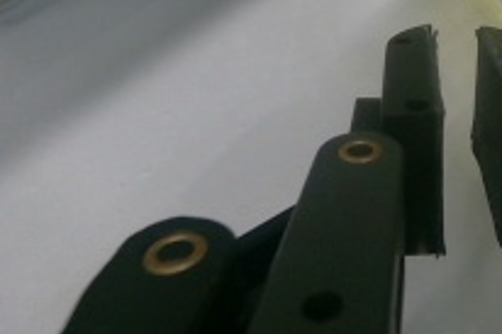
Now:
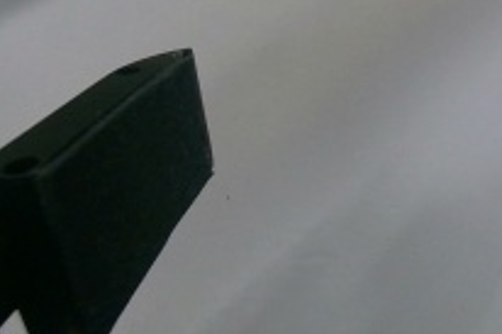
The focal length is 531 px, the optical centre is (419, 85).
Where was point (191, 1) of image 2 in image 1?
[287, 106]
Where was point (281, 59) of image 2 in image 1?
hidden
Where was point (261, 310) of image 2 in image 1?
out of view
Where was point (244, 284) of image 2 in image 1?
out of view
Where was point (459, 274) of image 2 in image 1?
out of view
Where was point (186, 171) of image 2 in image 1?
on the gripper
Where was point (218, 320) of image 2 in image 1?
out of view
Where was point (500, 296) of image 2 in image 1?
out of view
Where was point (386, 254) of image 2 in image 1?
out of view
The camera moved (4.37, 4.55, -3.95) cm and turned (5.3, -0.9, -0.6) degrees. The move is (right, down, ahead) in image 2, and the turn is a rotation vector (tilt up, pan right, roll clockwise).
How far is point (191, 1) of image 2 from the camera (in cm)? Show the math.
In image 1: (287, 106)
Lens distortion: small
Without the rotation = (287, 106) rotated by (-5.3, 0.9, 0.6) degrees = (294, 154)
Shift in y = 154 − 1 = 153 px
Pixels from centre = 154 − 85 = 69 px
Depth = (focal length × move down − pixels from centre × move ahead) / shift = (531 × 4.55 − 69 × (-3.95)) / 153 = (2416.05 − (-272.55)) / 153 = 2688.6 / 153 = 17.6 cm
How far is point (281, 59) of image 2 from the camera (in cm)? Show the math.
In image 1: hidden, so can't triangulate
Depth by eye ≈ 16.3 cm
